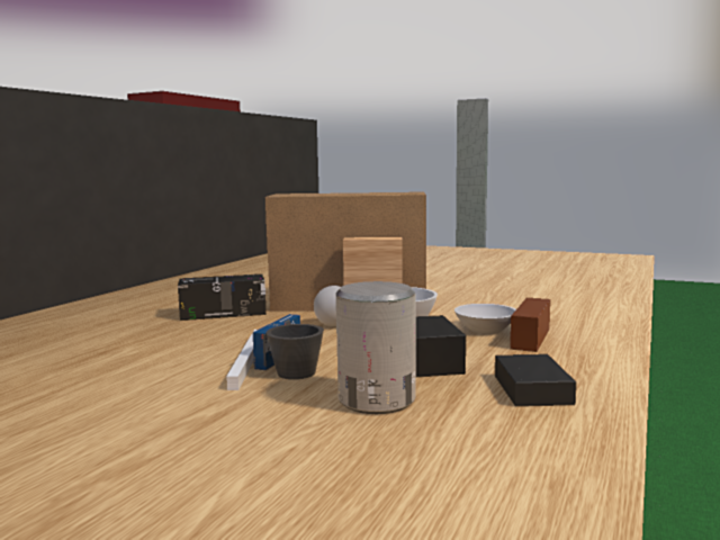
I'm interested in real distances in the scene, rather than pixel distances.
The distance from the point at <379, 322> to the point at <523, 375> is 15.5 centimeters.
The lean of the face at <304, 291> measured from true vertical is 0°.
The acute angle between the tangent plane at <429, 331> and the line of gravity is 89°.
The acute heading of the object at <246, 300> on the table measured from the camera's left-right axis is 13°.
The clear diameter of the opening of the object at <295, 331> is 5.2 centimeters.
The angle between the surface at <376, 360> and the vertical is 0°.
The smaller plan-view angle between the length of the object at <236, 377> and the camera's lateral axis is 89°.
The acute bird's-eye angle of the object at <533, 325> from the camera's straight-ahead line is 24°.
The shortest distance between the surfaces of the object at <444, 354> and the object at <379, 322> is 3.7 centimeters.
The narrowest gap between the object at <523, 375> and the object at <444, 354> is 3.0 centimeters.
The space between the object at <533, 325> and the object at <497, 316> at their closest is 0.6 centimeters.
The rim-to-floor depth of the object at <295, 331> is 4.4 centimeters.
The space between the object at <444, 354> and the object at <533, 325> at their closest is 7.9 centimeters.
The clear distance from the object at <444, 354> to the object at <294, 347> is 9.2 centimeters.
